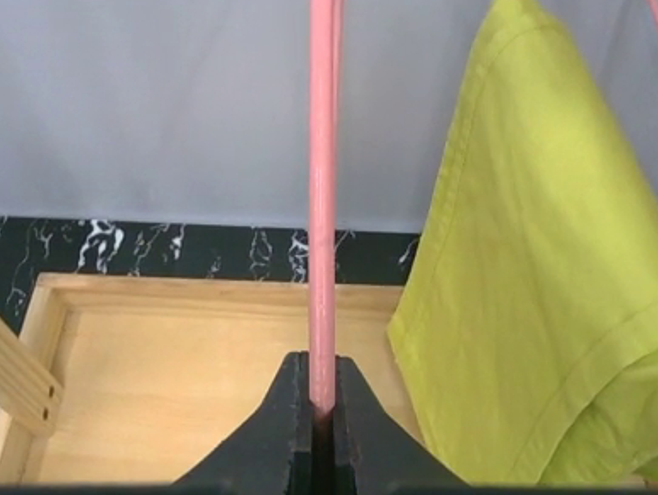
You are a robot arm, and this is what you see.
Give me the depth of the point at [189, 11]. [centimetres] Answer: approximately 49.7 cm
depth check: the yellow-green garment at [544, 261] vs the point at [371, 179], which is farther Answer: the point at [371, 179]
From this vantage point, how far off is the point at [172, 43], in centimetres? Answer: approximately 52.4 cm
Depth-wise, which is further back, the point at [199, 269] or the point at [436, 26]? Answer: the point at [199, 269]
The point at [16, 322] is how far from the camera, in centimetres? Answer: approximately 65.0 cm
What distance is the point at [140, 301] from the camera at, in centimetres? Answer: approximately 63.4 cm
